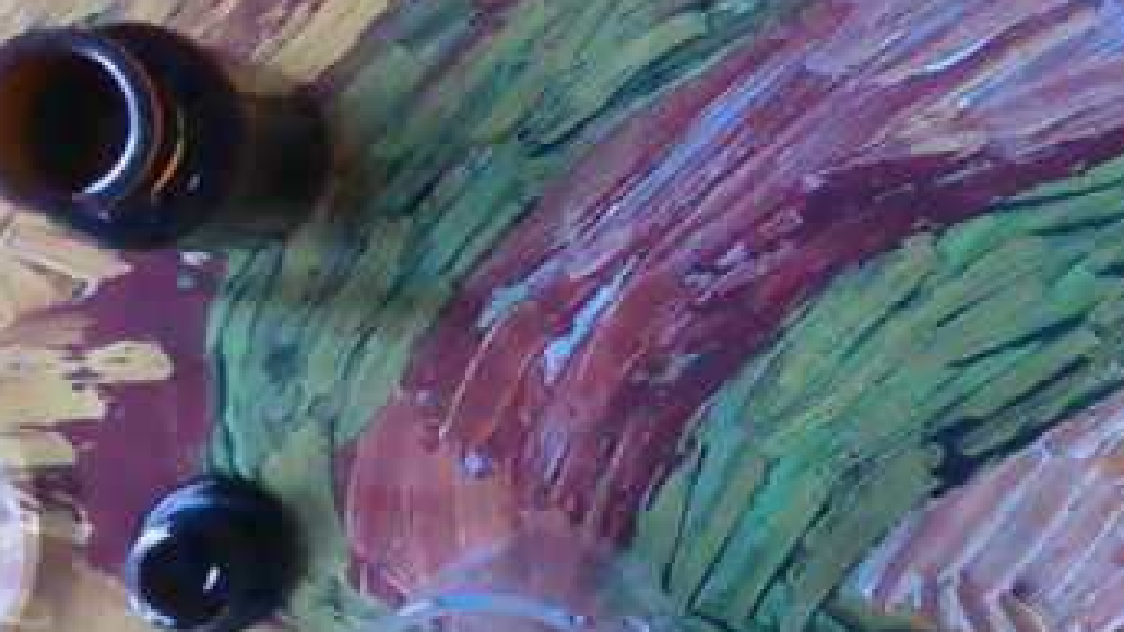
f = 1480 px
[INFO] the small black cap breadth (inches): 1.7
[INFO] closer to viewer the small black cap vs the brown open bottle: brown open bottle
